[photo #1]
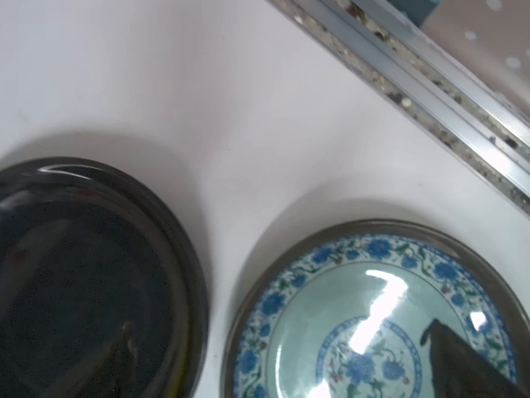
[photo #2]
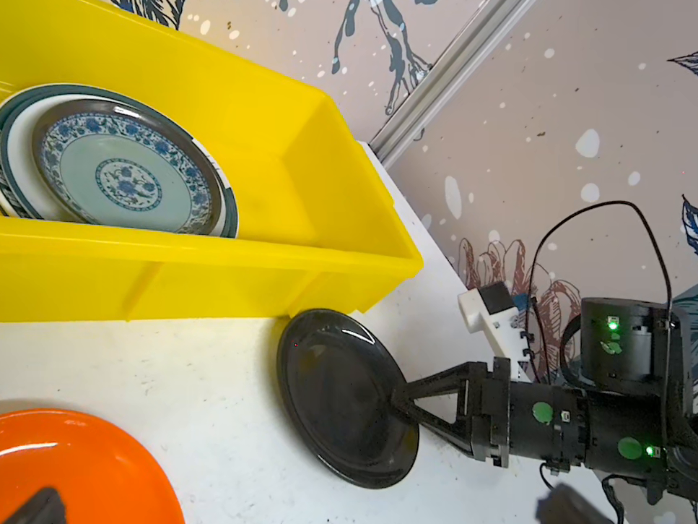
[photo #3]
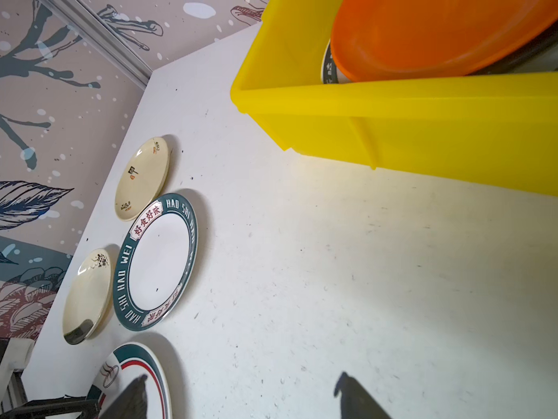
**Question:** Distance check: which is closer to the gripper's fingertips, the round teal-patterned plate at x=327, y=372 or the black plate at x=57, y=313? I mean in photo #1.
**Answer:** the round teal-patterned plate

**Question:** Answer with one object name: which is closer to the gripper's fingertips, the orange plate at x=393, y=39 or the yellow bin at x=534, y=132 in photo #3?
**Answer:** the yellow bin

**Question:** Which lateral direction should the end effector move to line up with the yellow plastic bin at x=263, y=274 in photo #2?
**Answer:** left

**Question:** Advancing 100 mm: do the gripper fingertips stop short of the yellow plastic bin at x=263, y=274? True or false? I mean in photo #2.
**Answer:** true

